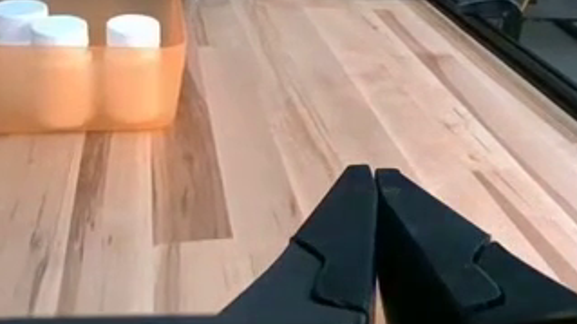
A gripper closing on the bottle at (131, 75) needs an opening of about 1.5 inches.
The distance separating the cap at (131, 29) and the bottle at (131, 75) is roughly 1.4 inches.
Judging from the image, the bottle at (131, 75) is about 3.2 inches long.
